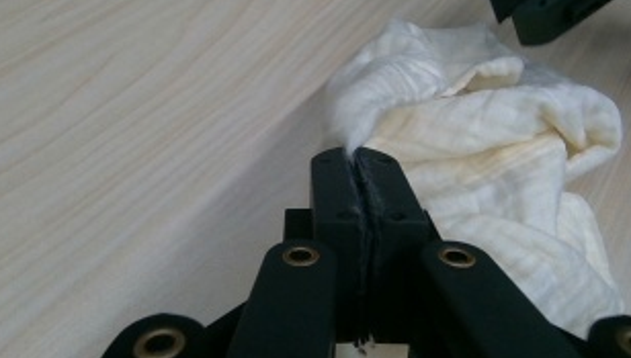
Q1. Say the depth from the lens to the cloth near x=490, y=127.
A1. 17.8 centimeters.

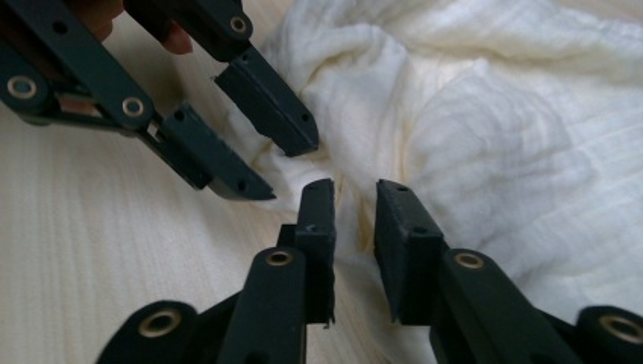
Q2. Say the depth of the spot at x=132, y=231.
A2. 13.8 centimeters.

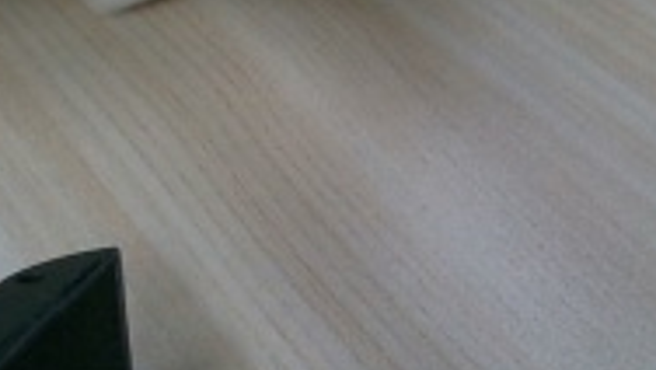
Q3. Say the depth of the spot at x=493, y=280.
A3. 10.4 centimeters.

